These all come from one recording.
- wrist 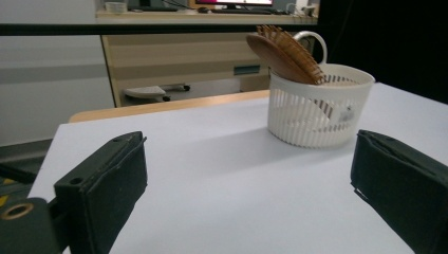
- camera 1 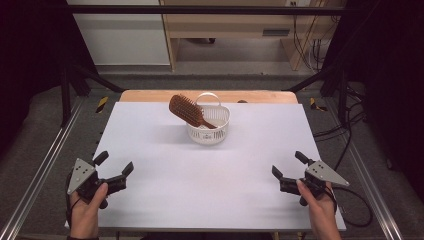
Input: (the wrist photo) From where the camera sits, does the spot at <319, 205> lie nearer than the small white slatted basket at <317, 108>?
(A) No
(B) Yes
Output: B
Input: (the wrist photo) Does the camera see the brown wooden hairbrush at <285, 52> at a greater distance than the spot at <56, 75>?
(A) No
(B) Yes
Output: A
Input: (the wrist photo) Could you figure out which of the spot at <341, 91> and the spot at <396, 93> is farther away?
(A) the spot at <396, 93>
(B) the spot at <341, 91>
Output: A
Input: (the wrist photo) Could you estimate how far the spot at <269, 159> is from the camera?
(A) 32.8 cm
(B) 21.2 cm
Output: A
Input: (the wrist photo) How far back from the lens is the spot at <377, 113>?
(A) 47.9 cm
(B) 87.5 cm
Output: A
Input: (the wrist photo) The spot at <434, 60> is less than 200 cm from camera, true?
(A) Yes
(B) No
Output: A
